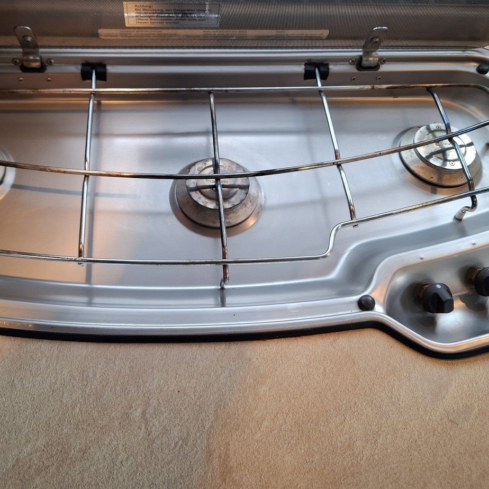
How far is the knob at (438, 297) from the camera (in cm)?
47.9
